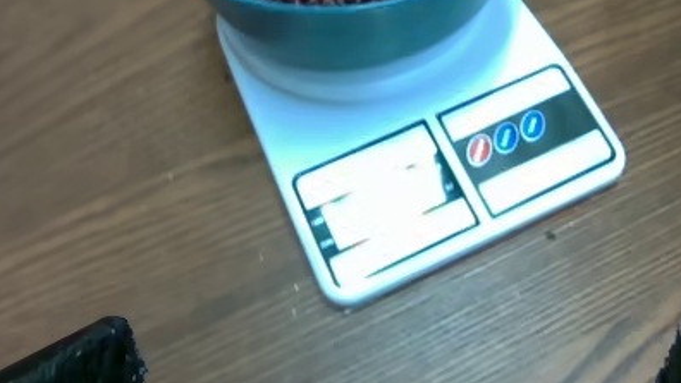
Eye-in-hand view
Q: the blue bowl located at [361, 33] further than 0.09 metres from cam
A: yes
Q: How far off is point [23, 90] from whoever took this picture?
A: 0.330 metres
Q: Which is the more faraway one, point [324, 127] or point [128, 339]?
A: point [324, 127]
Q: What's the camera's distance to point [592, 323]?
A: 0.234 metres
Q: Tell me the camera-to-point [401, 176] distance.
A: 0.254 metres
